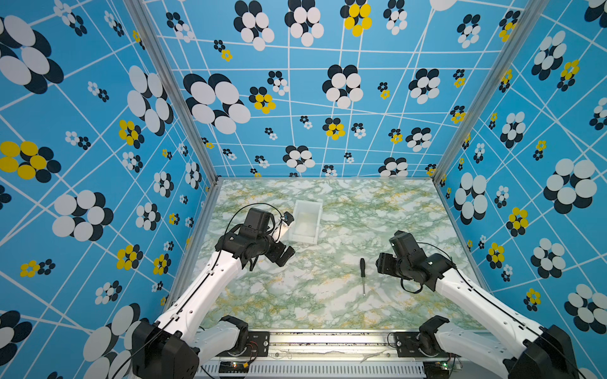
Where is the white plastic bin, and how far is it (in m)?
(307, 213), 1.078 m
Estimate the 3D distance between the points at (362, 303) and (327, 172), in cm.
66.9
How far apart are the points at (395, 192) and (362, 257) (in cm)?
40.5
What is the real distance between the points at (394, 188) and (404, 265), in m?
0.598
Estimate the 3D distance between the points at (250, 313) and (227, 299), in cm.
10.2
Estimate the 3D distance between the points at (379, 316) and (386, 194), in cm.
57.4
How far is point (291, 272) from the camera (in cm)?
91.0
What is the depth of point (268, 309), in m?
0.821
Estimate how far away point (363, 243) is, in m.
0.985
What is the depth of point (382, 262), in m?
0.757
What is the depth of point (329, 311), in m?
0.818
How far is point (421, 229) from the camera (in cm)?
102.9
